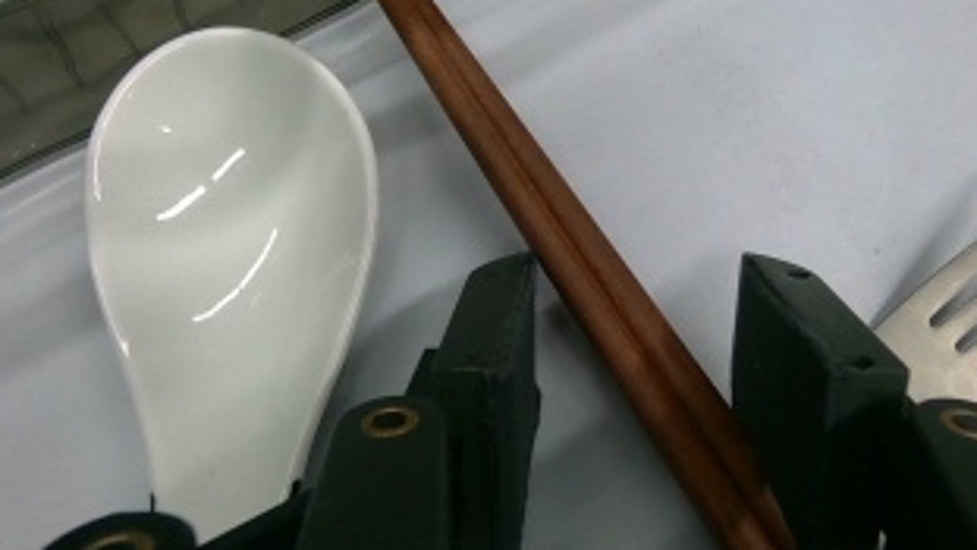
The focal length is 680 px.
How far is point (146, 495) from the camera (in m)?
0.098
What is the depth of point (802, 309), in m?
0.075
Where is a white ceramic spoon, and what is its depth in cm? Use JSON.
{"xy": [227, 202], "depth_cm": 10.3}
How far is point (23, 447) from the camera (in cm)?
9.9
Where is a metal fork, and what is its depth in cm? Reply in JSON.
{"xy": [950, 331], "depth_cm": 11.7}
